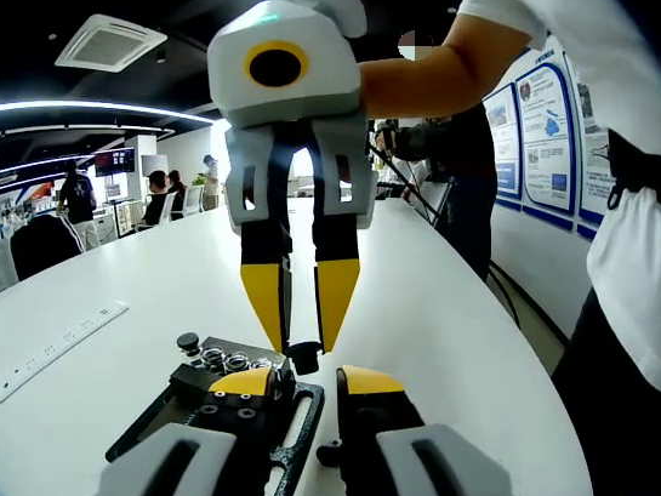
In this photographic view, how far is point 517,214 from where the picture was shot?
187.9cm

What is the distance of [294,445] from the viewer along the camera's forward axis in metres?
0.140

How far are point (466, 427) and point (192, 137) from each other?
678.2 centimetres

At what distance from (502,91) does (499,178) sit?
0.932 meters

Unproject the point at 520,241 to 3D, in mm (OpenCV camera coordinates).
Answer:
(1697, -64, 1821)

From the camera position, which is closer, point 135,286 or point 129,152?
point 135,286

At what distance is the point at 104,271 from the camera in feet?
1.462

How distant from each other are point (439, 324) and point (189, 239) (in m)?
0.703

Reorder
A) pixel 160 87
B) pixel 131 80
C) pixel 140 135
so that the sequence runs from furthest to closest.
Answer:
pixel 140 135, pixel 160 87, pixel 131 80

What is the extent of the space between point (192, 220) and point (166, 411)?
1.056 m

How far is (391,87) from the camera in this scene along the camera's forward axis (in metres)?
0.202

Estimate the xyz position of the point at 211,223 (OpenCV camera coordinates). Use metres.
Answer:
(-0.465, -0.097, 0.928)

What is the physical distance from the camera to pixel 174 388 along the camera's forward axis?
147 millimetres

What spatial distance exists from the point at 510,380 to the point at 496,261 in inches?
101.77

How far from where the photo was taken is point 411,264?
0.482 meters

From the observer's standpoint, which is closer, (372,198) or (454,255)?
(372,198)

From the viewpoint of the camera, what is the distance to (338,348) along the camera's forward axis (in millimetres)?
257

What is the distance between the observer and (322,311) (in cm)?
12.0

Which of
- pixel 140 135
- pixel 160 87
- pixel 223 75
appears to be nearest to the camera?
pixel 223 75

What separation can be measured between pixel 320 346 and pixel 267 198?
3.18 inches

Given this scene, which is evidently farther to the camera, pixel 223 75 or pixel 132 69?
pixel 132 69

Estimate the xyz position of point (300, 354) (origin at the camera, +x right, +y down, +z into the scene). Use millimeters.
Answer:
(-14, 52, 116)

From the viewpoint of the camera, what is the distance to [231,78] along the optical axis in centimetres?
9.5
